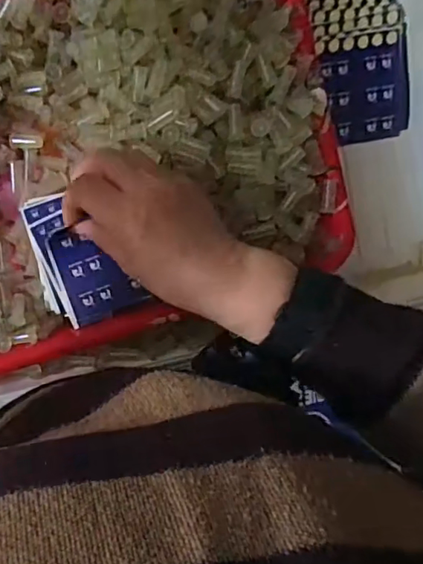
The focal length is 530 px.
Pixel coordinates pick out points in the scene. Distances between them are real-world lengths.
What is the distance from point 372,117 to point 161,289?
0.254m

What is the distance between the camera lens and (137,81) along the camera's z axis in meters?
0.381

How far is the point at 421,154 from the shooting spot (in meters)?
0.486

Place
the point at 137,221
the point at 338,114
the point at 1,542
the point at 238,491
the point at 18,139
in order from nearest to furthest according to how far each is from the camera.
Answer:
1. the point at 1,542
2. the point at 238,491
3. the point at 137,221
4. the point at 18,139
5. the point at 338,114

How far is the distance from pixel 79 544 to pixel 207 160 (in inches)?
11.20

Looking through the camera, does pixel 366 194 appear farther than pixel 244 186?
Yes

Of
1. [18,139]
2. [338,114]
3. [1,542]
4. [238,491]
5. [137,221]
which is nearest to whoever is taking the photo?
[1,542]

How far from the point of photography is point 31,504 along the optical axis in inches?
7.56

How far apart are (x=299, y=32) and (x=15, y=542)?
1.221 ft

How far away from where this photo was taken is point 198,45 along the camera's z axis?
0.378 metres

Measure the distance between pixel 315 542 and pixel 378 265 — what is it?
1.057ft

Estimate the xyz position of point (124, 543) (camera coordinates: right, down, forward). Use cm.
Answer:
(-3.2, 9.5, 18.4)

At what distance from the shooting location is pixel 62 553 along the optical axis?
0.177m

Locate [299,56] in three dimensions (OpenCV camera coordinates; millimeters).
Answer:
(55, -156, 403)

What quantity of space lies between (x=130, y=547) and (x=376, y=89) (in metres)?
0.410

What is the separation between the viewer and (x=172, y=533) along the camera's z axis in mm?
189

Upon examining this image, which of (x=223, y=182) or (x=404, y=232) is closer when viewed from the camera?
(x=223, y=182)

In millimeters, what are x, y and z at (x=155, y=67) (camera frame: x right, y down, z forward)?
(-44, -147, 378)

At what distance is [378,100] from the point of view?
47.4cm

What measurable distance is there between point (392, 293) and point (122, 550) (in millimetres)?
362

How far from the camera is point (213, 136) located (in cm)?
39.3

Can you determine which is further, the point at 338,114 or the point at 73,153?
the point at 338,114

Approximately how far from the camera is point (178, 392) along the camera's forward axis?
277mm
